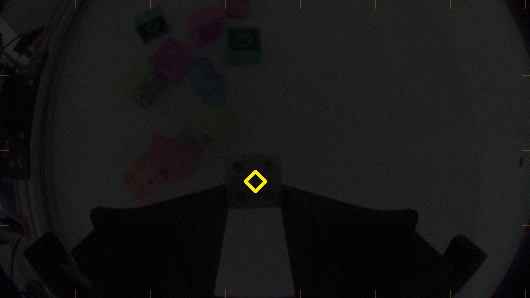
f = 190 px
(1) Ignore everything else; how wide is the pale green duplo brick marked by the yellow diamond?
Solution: 30 mm
